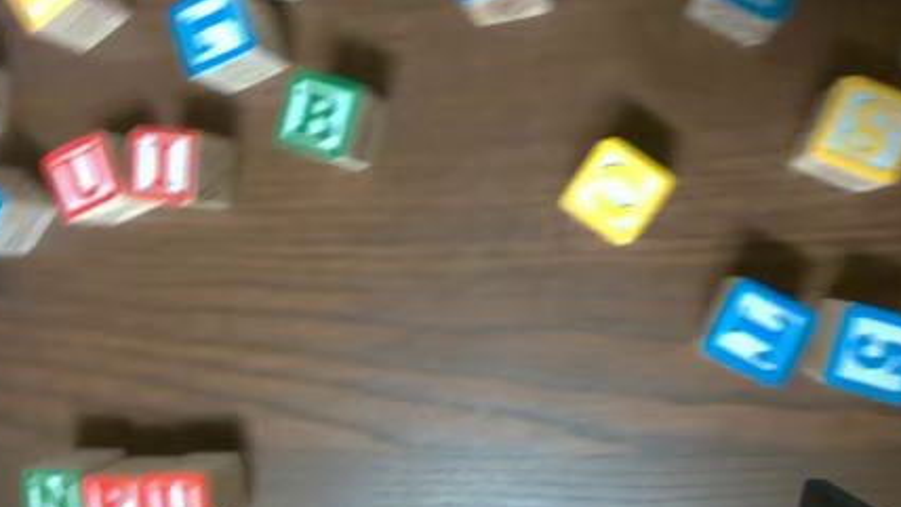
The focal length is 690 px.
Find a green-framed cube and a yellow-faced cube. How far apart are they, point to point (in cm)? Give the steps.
Green-framed cube: at (331, 106), depth ~ 26.5 cm
Yellow-faced cube: at (622, 184), depth ~ 24.8 cm
Gap in the image plane ~ 11.5 cm
Depth gap = 26.5 - 24.8 = 1.7 cm
Straight-line distance = sqrt(gap in the image plane**2 + depth gap**2) = sqrt(11.5**2 + 1.7**2) = 11.6 cm
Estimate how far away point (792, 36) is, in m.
0.26
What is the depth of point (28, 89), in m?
0.32
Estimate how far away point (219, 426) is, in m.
0.32
